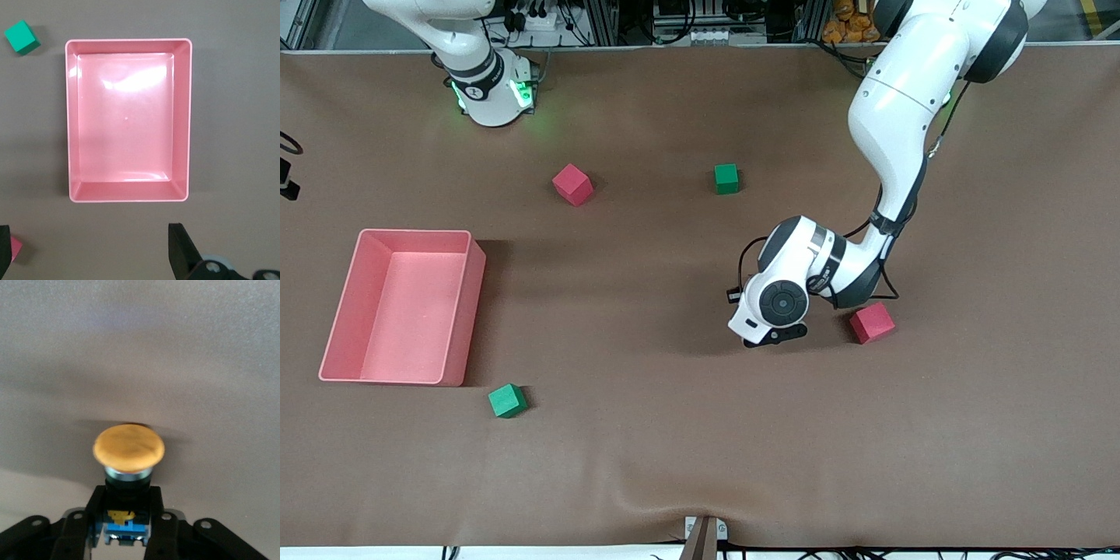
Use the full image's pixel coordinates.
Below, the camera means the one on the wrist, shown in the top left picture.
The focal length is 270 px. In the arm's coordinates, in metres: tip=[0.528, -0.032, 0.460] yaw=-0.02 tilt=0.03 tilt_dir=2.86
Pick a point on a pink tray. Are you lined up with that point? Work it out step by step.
Pink tray: pixel (128, 45)
Where the gripper would land: (107, 134)
Error right in the image ≈ 0.048 m
Error up in the image ≈ 0.190 m
Image right, in the arm's axes = (cos(yaw), sin(yaw)) = (cos(-0.02), sin(-0.02)) = (1.000, -0.020)
Image up, in the arm's axes = (-sin(yaw), cos(yaw)) = (0.020, 1.000)
Move = error right × image right + error up × image up = 0.048 × (1.000, -0.020) + 0.190 × (0.020, 1.000) = (0.052, 0.189) m
Target = tip + move = (0.528, -0.032) + (0.052, 0.189) = (0.580, 0.157) m
Length of the move = √(0.052² + 0.189²) = 0.196 m
Lined up (within 0.02 m)? 0.196 ≥ 0.02, so no
